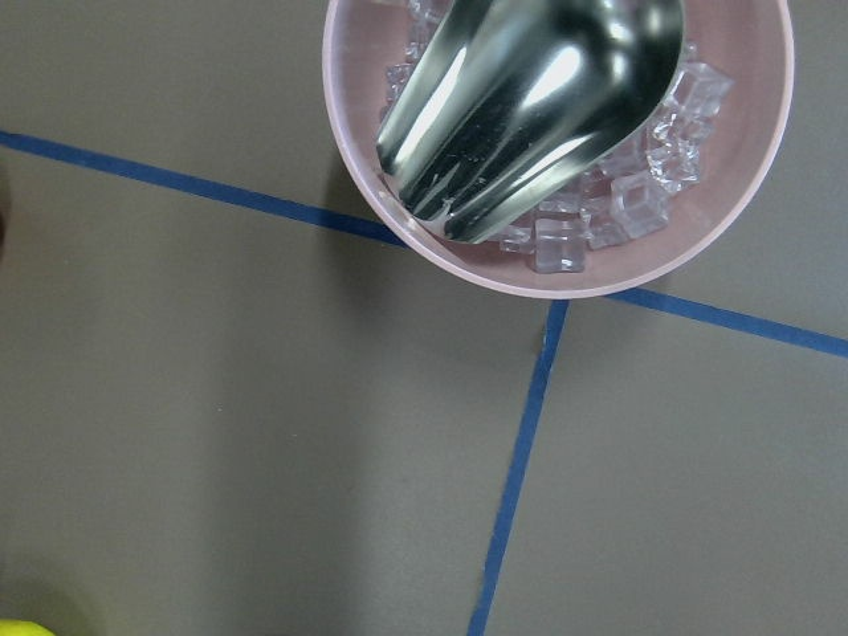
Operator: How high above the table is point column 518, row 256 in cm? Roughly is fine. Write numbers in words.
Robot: Four centimetres.
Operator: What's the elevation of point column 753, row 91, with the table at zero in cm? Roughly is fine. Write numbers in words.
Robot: Seven centimetres.
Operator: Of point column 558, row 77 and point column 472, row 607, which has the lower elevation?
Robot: Point column 472, row 607.
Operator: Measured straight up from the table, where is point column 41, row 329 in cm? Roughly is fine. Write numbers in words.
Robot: Zero centimetres.
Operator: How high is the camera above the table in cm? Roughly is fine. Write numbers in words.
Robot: Thirty-six centimetres.
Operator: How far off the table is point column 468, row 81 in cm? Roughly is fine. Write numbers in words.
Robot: Eight centimetres.
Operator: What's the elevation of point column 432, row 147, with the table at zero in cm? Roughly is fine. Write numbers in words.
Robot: Seven centimetres.
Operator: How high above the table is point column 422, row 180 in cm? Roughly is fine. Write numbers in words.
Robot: Six centimetres.
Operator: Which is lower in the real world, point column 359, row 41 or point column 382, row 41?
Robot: Point column 382, row 41.
